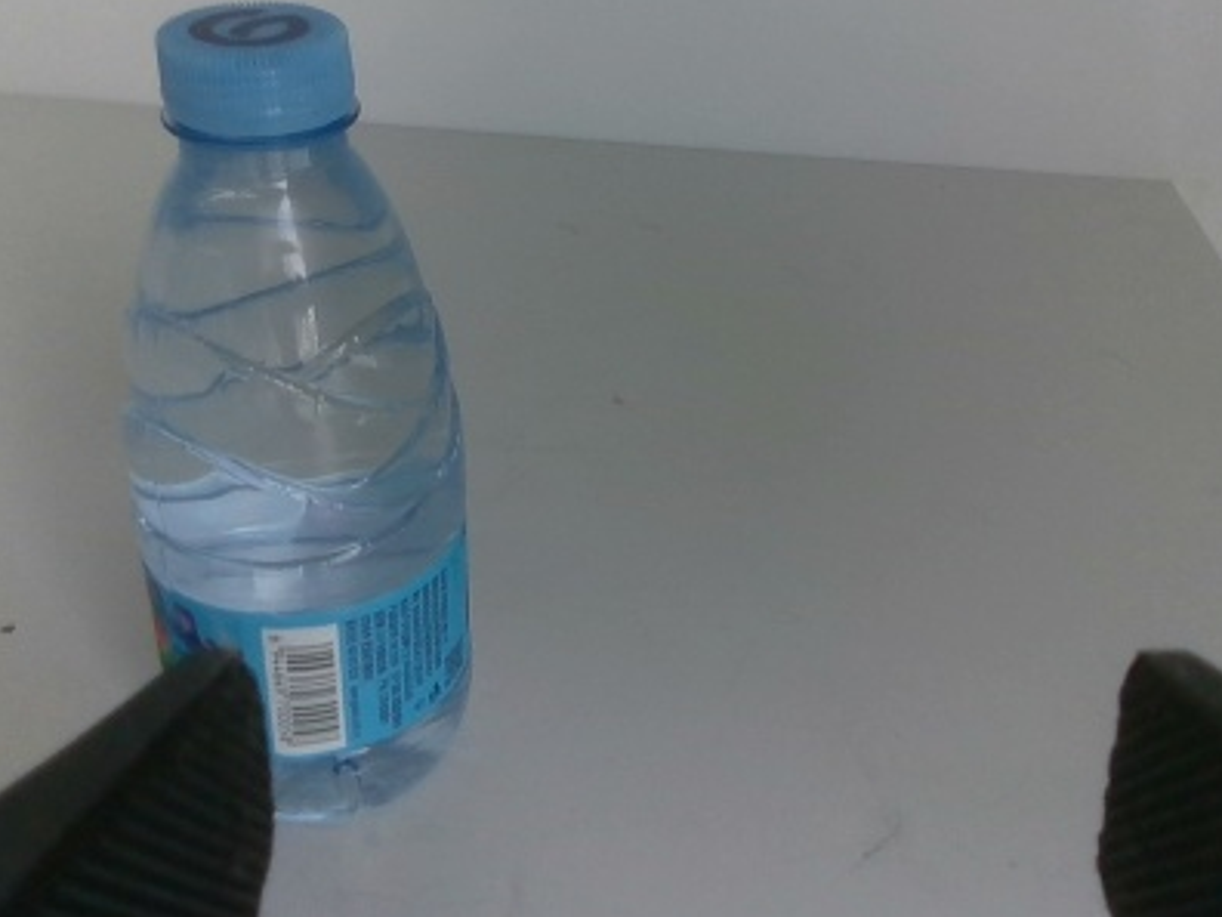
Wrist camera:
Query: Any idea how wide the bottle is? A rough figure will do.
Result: Roughly 61 millimetres
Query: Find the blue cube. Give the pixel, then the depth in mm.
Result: I don't see any blue cube in this image.
